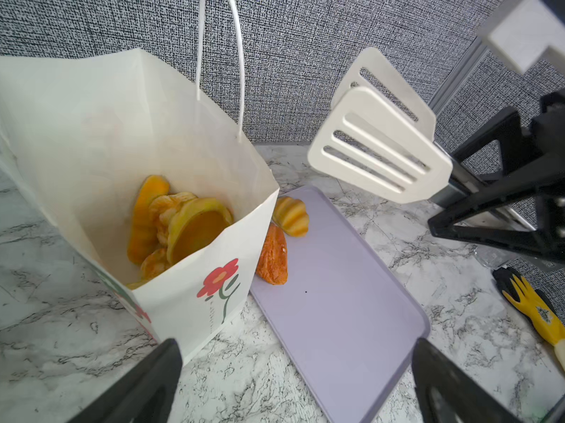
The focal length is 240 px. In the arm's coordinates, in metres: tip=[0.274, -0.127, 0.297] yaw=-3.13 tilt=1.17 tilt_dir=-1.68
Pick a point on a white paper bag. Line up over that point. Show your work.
White paper bag: pixel (91, 121)
Where the gripper would land: (229, 402)
Gap right in the image ≈ -0.185 m
Gap up in the image ≈ 0.199 m
Image right, in the arm's axes = (cos(yaw), sin(yaw)) = (cos(-3.13), sin(-3.13)) = (-1.000, -0.012)
Image up, in the arm's axes = (-sin(yaw), cos(yaw)) = (0.012, -1.000)
Move = gap right × image right + gap up × image up = -0.185 × (-1.000, -0.012) + 0.199 × (0.012, -1.000) = (0.187, -0.197) m
Target = tip + move = (0.274, -0.127) + (0.187, -0.197) = (0.461, -0.324) m
Distance to move = √(0.187² + (-0.197)²) = 0.272 m
Lined up already (within 0.02 m)? 0.272 ≥ 0.02, so no
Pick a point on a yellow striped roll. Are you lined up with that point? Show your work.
Yellow striped roll: pixel (291, 216)
Where the gripper would land: (229, 402)
Gap right in the image ≈ 0.072 m
Gap up in the image ≈ 0.275 m
Image right, in the arm's axes = (cos(yaw), sin(yaw)) = (cos(-3.13), sin(-3.13)) = (-1.000, -0.012)
Image up, in the arm's axes = (-sin(yaw), cos(yaw)) = (0.012, -1.000)
Move = gap right × image right + gap up × image up = 0.072 × (-1.000, -0.012) + 0.275 × (0.012, -1.000) = (-0.069, -0.276) m
Target = tip + move = (0.274, -0.127) + (-0.069, -0.276) = (0.205, -0.403) m
Distance to move = √((-0.069)² + (-0.276)²) = 0.284 m
Lined up (within 0.02 m)? 0.284 ≥ 0.02, so no
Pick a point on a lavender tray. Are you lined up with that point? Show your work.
Lavender tray: pixel (341, 311)
Where the gripper would land: (229, 402)
Gap right in the image ≈ 0.176 m
Gap up in the image ≈ 0.125 m
Image right, in the arm's axes = (cos(yaw), sin(yaw)) = (cos(-3.13), sin(-3.13)) = (-1.000, -0.012)
Image up, in the arm's axes = (-sin(yaw), cos(yaw)) = (0.012, -1.000)
Move = gap right × image right + gap up × image up = 0.176 × (-1.000, -0.012) + 0.125 × (0.012, -1.000) = (-0.174, -0.127) m
Target = tip + move = (0.274, -0.127) + (-0.174, -0.127) = (0.100, -0.254) m
Distance to move = √((-0.174)² + (-0.127)²) = 0.215 m
Lined up (within 0.02 m)? 0.215 ≥ 0.02, so no
